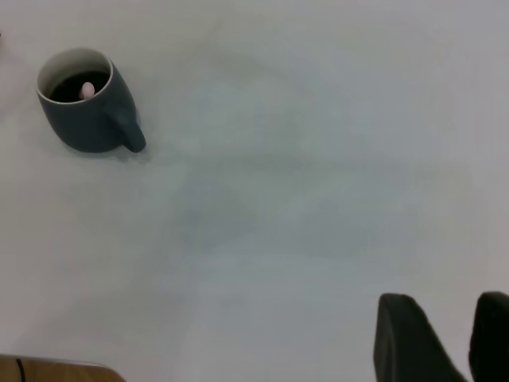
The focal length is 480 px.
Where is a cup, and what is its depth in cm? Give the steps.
Location: (83, 119)
Edge pixels: (65, 50), (108, 151)
Apparent size = √((108 - 65)² + (151 - 50)²) = 110 px
Physical size ≈ 12.2 cm
Distance = focal length · physical size / apparent size = 480 · 12.2 / 110 = 53.2 cm
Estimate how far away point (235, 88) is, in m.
0.64
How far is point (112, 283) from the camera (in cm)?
50.2
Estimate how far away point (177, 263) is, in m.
0.51
